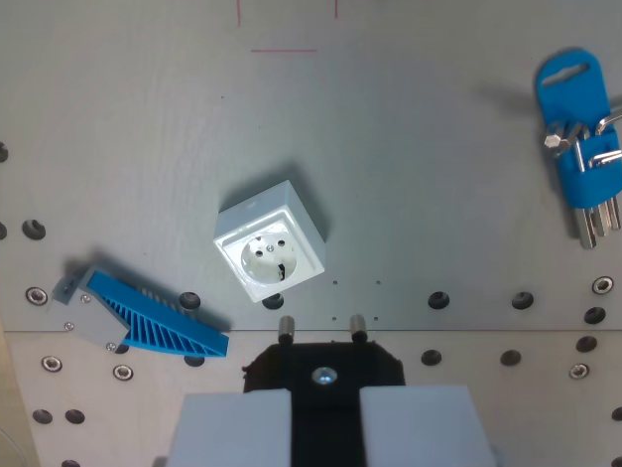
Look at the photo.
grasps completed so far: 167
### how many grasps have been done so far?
167 grasps

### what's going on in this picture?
a gripper hovers over a grey metal surface with holes in it, where a white power socket, a set of hex keys in a blue holder and a blue and grey ribbed object are lying.

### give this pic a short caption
robot gripper over a metal workbench

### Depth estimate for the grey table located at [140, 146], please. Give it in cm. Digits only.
44.3

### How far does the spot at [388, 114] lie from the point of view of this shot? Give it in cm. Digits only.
43.2

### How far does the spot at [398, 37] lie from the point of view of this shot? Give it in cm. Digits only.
40.9

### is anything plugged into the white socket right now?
no, it's empty

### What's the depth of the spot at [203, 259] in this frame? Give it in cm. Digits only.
48.6

